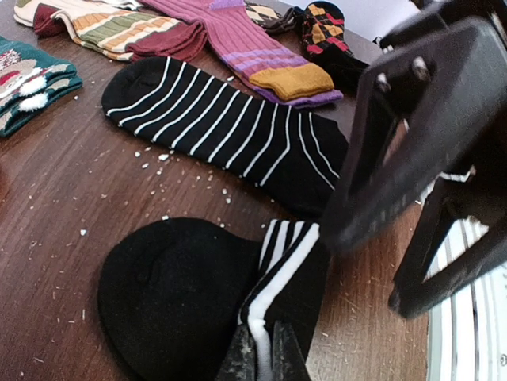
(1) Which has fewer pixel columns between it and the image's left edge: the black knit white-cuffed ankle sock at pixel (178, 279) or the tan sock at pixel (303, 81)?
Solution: The black knit white-cuffed ankle sock.
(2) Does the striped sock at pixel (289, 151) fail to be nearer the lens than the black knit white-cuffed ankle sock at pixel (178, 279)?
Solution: Yes.
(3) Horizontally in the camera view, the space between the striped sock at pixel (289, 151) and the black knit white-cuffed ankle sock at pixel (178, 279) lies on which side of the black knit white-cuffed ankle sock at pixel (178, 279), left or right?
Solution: Right.
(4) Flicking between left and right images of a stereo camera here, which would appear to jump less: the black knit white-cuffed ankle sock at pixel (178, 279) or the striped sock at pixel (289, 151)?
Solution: The striped sock.
